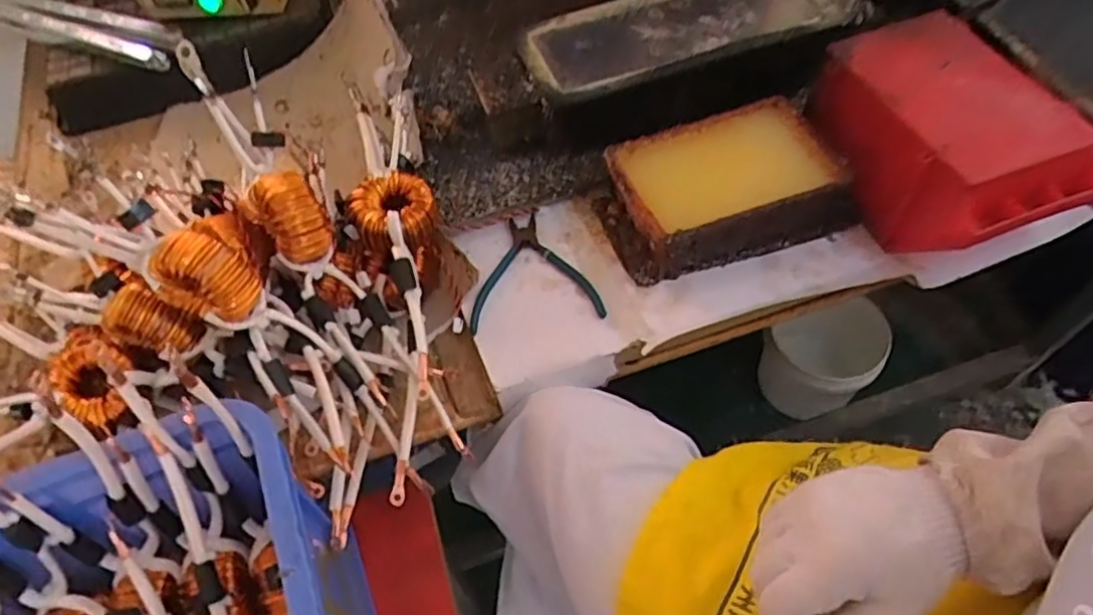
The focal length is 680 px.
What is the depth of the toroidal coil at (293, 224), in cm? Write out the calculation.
Edge pixels: (257, 176), (328, 258)
Physical size ~ 9.7 cm
Size in pixels = sqrt((328 - 257)**2 + (258 - 176)**2) = 108 px
Depth = focal length * physical size / size in pixels = 680 * 9.7 / 108 = 61.1 cm
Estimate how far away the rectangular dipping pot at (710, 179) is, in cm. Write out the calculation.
Edge pixels: (604, 230), (840, 157)
Physical size ~ 24.4 cm
Size in pixels = sqrt((840 - 604)**2 + (230 - 157)**2) = 247 px
Depth = focal length * physical size / size in pixels = 680 * 24.4 / 247 = 67.2 cm
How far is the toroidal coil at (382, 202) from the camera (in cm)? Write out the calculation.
Edge pixels: (347, 212), (439, 212)
Physical size ~ 8.8 cm
Size in pixels = 439 - 347 = 92 px
Depth = focal length * physical size / size in pixels = 680 * 8.8 / 92 = 65.0 cm
